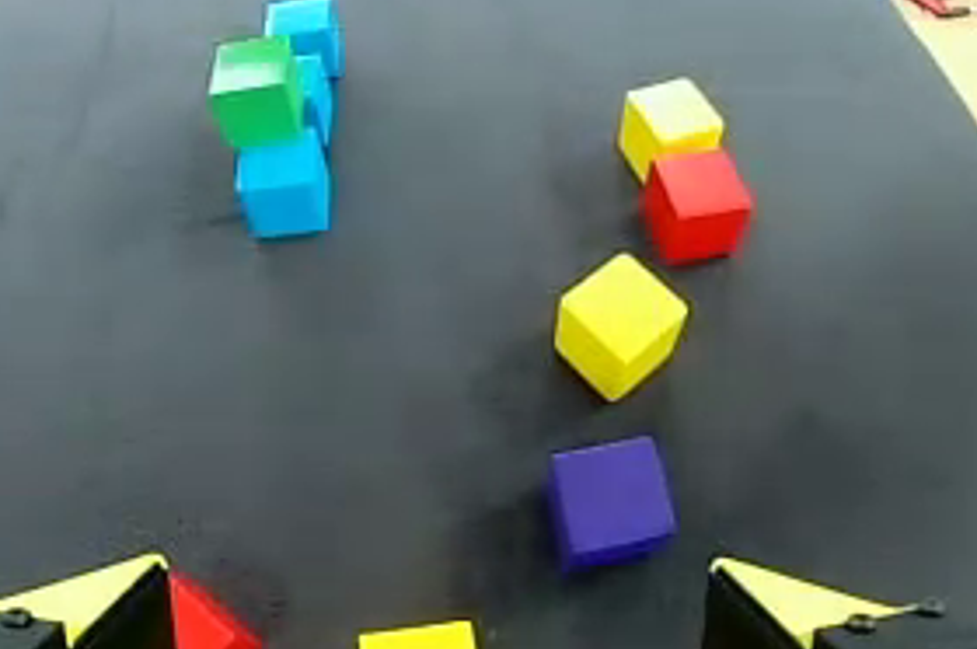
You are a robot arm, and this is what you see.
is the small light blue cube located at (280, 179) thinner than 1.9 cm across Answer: No
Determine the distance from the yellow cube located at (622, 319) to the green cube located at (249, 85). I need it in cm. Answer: Close to 15.3 cm.
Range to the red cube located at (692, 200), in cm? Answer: That's 24.7 cm.
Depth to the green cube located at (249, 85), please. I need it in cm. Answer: 25.1 cm, roughly.
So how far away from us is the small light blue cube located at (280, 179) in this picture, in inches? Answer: Approximately 10.4 in.
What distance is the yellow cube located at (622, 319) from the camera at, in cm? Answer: 22.4 cm.
